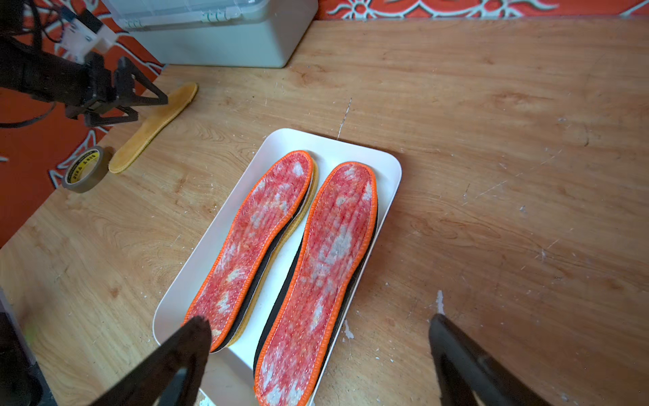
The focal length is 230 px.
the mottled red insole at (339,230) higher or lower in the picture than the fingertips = higher
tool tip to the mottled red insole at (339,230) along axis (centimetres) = 14.0
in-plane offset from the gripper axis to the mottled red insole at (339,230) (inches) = right 0.8 and down 1.9
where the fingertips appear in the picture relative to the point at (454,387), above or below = above
